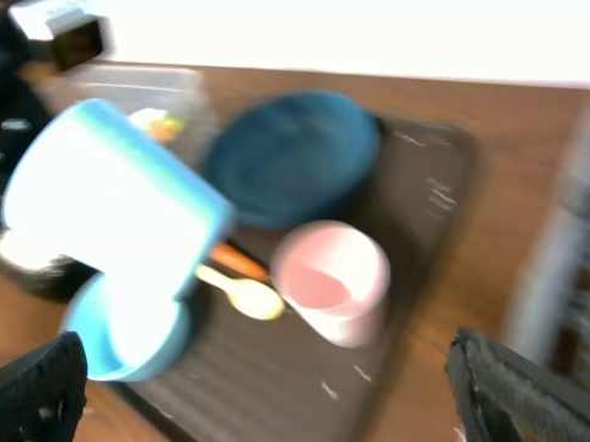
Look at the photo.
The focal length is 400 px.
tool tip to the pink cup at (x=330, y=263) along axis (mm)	211
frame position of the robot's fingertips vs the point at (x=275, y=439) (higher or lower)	higher
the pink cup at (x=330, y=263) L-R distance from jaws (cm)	right: 5.7
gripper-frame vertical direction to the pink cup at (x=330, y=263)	down
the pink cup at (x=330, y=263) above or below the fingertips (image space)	above
